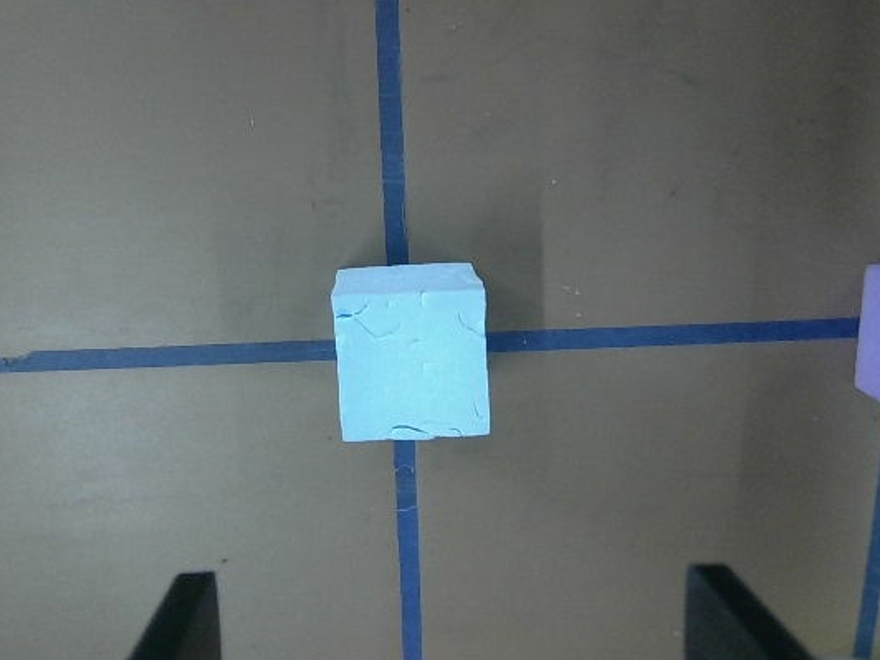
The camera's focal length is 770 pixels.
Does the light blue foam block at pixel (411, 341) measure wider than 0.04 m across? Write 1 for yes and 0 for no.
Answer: 1
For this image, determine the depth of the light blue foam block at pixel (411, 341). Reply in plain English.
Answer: The estimated depth of the light blue foam block at pixel (411, 341) from the camera is 0.298 m.
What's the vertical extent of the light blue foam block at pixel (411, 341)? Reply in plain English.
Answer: The light blue foam block at pixel (411, 341) rises 0.061 m from the work surface.
